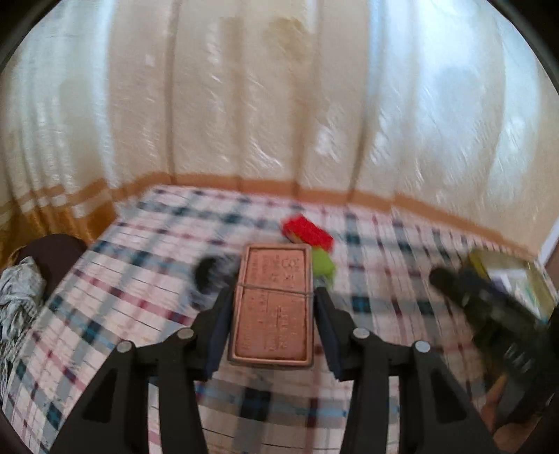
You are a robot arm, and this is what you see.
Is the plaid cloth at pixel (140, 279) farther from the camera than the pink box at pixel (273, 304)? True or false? true
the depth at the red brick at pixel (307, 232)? ~25 centimeters
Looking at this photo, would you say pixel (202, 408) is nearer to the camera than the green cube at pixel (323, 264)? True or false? true
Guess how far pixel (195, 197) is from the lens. ~33 centimeters
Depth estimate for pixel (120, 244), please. ~23 centimeters
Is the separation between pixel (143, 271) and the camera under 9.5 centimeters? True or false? false
